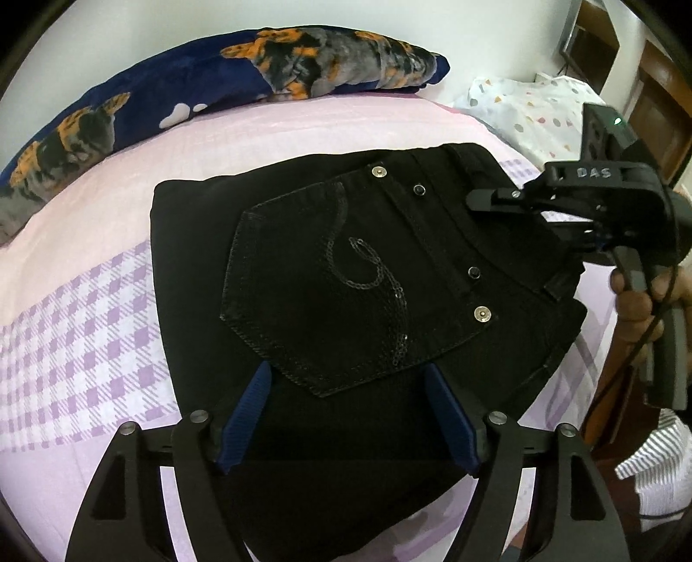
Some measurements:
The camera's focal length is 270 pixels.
the white spotted pillow seen at [532, 113] / the spot at pixel [273, 202] distance	90.1 centimeters
deeper object, the spot at pixel [432, 104] vs the white spotted pillow seen at [532, 113]	the white spotted pillow seen at [532, 113]
nearer to lens (the spot at pixel [135, 377] / the spot at pixel [173, 233])	the spot at pixel [135, 377]
the spot at pixel [360, 392] z distance from camera	11.6 centimeters
the spot at pixel [410, 347] camera distance	12.6 centimeters
farther from camera (the spot at pixel [270, 413] vs the spot at pixel [273, 202])	the spot at pixel [273, 202]
